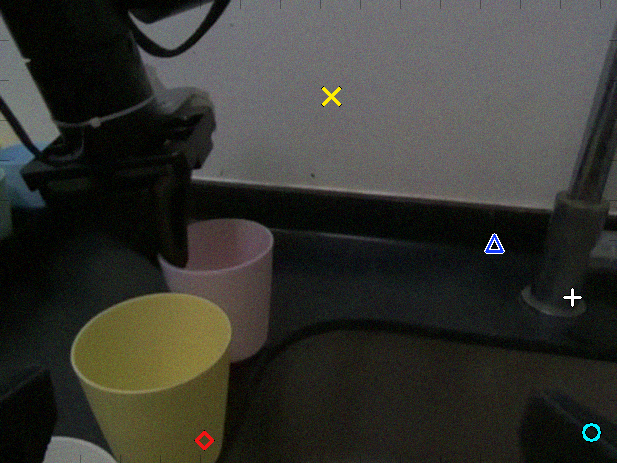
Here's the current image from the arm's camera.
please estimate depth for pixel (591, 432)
Around 7.9 cm

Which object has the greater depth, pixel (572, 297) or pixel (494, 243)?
Pixel (494, 243)

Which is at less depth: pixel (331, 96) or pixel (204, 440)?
Pixel (204, 440)

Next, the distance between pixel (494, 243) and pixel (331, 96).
Around 22.0 cm

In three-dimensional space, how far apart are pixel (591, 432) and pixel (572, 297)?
Around 35.8 cm

